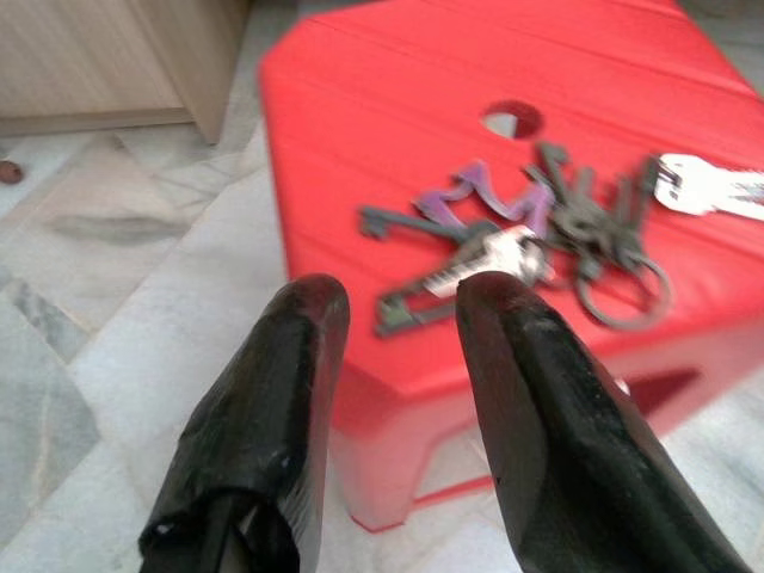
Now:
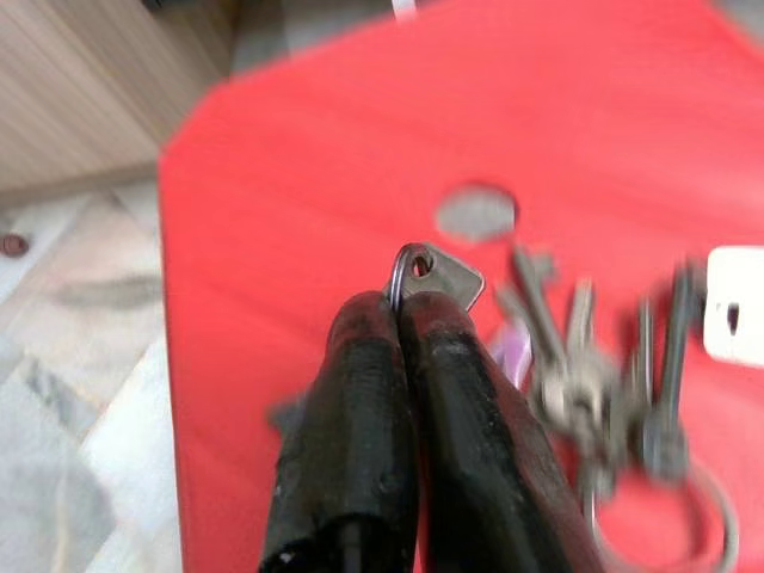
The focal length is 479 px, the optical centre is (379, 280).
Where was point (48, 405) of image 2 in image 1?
[36, 325]
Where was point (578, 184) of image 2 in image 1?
[583, 110]
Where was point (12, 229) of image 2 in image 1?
[7, 158]
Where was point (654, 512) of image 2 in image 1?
[621, 287]
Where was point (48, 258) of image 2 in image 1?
[43, 189]
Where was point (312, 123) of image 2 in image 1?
[389, 52]
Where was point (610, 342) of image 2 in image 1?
[600, 199]
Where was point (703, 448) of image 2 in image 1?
[652, 256]
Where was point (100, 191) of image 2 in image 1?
[103, 133]
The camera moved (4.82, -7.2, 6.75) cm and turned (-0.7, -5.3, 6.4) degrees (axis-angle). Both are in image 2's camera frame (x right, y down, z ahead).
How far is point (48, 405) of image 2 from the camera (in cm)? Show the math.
Match in image 1: (36, 325)
Lens distortion: small
Without the rotation = (36, 325) rotated by (0.7, 5.3, -6.4) degrees = (106, 350)
Parallax in x = 106 - 48 = 58 px
Pixels from centre = 106 - 379 = -273 px
Depth = (focal length * move right - pixels from centre * move ahead) / parallax = (479 * 4.82 - (-273) * 6.75) / 58 = (2308.78 - (-1842.75)) / 58 = 4151.53 / 58 = 71.6 cm
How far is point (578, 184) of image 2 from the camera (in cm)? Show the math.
Match in image 1: (583, 110)
Lens distortion: small
Without the rotation = (583, 110) rotated by (0.7, 5.3, -6.4) degrees = (617, 70)
Parallax in y = 70 - 184 = -114 px
Pixels from centre = 70 - 280 = -210 px
Depth = (focal length * move down - pixels from centre * move ahead) / parallax = (479 * (-7.2) - (-210) * 6.75) / (-114) = (-3448.8 - (-1417.5)) / (-114) = -2031.3 / (-114) = 17.8 cm
